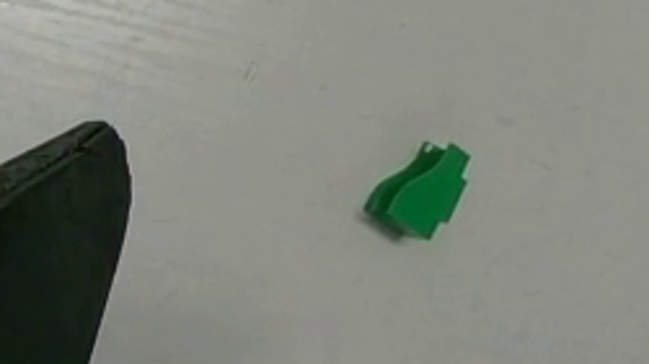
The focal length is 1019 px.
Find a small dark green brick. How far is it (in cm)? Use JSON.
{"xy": [417, 187], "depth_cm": 32.8}
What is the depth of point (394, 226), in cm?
33.4
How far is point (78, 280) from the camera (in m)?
0.131
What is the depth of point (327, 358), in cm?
32.2
